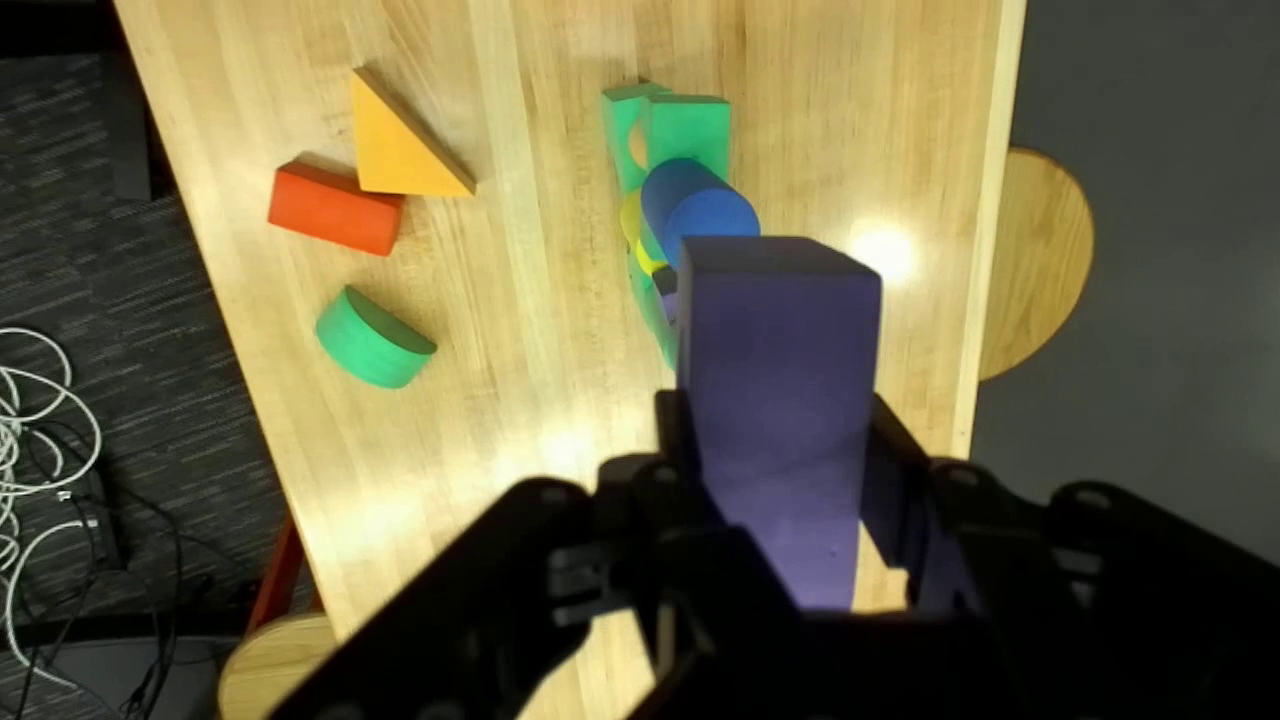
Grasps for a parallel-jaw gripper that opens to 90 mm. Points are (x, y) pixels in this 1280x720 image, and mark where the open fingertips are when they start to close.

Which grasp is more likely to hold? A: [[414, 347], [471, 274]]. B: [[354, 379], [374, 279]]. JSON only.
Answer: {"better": "B", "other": "finger_hits_object"}

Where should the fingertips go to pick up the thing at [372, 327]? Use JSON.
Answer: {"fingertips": [[334, 375], [414, 298]]}

